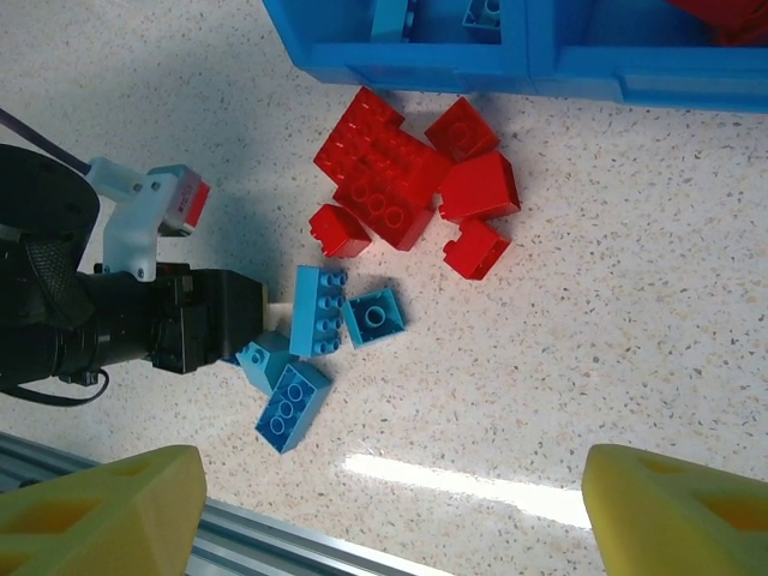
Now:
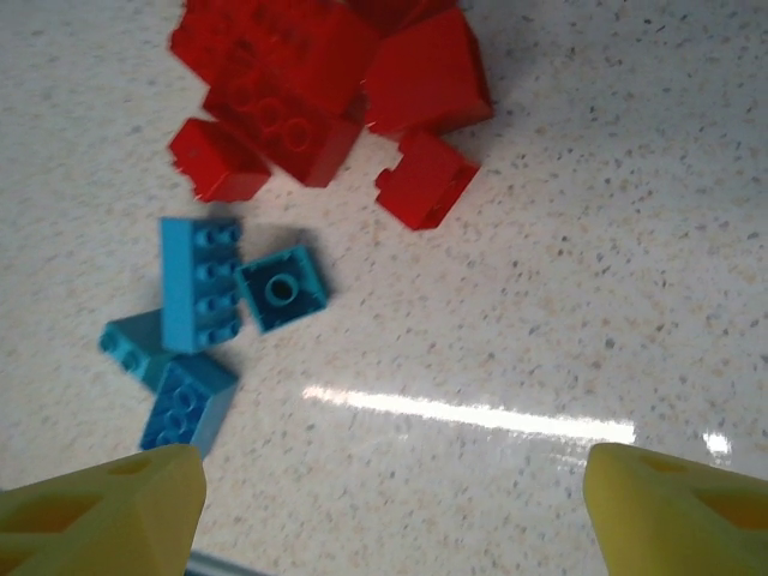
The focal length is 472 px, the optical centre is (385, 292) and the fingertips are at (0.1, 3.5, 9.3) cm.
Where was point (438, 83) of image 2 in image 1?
[485, 192]
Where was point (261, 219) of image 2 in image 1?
[361, 270]
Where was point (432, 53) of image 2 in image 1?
[483, 175]
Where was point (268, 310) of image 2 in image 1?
[365, 329]
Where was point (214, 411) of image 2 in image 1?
[314, 404]
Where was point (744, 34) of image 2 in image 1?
[669, 170]
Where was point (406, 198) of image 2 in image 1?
[463, 259]
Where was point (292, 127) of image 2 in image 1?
[391, 212]
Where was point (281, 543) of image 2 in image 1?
[353, 513]
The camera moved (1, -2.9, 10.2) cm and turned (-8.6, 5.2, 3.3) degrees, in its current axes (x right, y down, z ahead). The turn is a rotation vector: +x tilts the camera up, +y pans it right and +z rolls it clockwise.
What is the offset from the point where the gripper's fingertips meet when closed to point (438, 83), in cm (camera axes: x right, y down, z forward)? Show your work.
Same point in image 1: (485, 192)
Lens distortion: small
Corrected for the turn = (485, 192) rotated by (8.6, -5.2, -3.3) degrees = (436, 112)
Disparity in y = 112 - 83 = 29 px
Pixels from centre = 112 - 292 = -180 px
Depth = (focal length * move down - pixels from centre * move ahead) / disparity = (472 * (-2.9) - (-180) * 10.2) / 29 = (-1368.8 - (-1836)) / 29 = 467.2 / 29 = 16.1 cm
Right of the camera = (x - centre x) * depth / focal length = (438 - 385) * 16.1 / 472 = 1.8 cm
Down from the camera = (y - centre y) * depth / focal length = (83 - 292) * 16.1 / 472 = -7.1 cm
From the fingertips = (right, down, depth) - fingertips = (1.8, -7.1, 16.1) - (0.1, 3.5, 9.3) = (1.7, -10.6, 6.8) cm
If I closed now, would that point be between the fingertips? no
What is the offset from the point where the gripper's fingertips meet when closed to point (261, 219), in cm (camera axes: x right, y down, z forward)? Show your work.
Same point in image 1: (361, 270)
Lens distortion: small
Corrected for the turn = (361, 270) rotated by (8.6, -5.2, -3.3) degrees = (313, 200)
Disparity in x = 313 - 261 = 52 px
Pixels from centre = 313 - 385 = -72 px
Depth = (focal length * move right - pixels from centre * move ahead) / disparity = (472 * 1 - (-72) * 10.2) / 52 = (472 - (-734.4)) / 52 = 1206.4 / 52 = 23.2 cm
Right of the camera = (x - centre x) * depth / focal length = (261 - 385) * 23.2 / 472 = -6.1 cm
Down from the camera = (y - centre y) * depth / focal length = (219 - 292) * 23.2 / 472 = -3.6 cm
From the fingertips = (right, down, depth) - fingertips = (-6.1, -3.6, 23.2) - (0.1, 3.5, 9.3) = (-6.2, -7.1, 13.9) cm
If I closed now, would that point be between the fingertips? no
